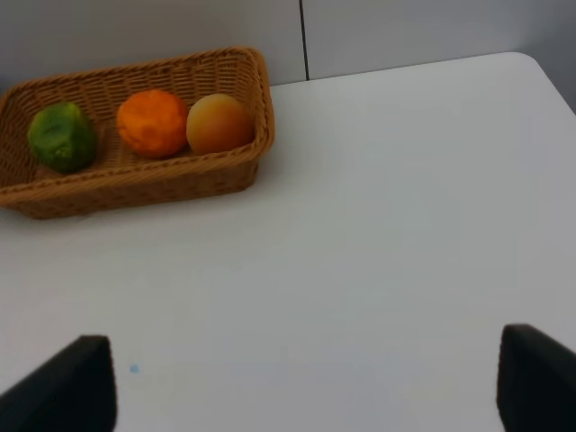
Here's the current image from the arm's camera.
Measured left/right from the fingertips, the basket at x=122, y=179 sits 5.9 inches to the left.
Looking down the gripper's axis, the fingertips are behind the basket by 14.4 inches.
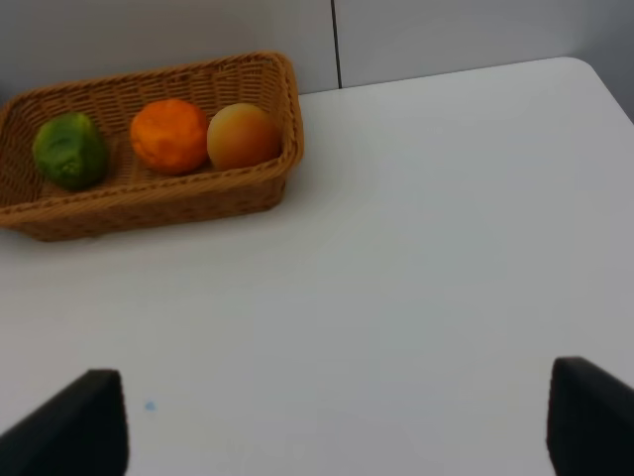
Measured left/right from the fingertips, the basket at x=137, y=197 sits 5.9 inches to the left.
Looking down the gripper's axis, the fingertips are behind the basket by 14.5 inches.
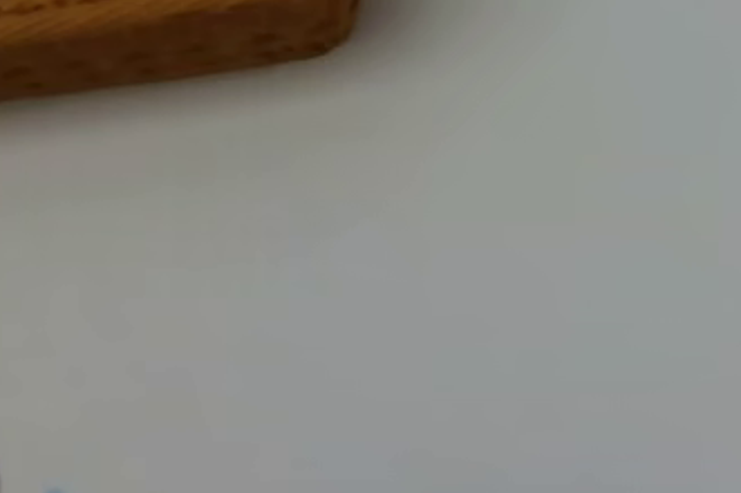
Measured left/right from the fingertips, the basket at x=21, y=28 sits 5.9 inches to the left.
Looking down the gripper's axis, the fingertips are behind the basket by 14.5 inches.
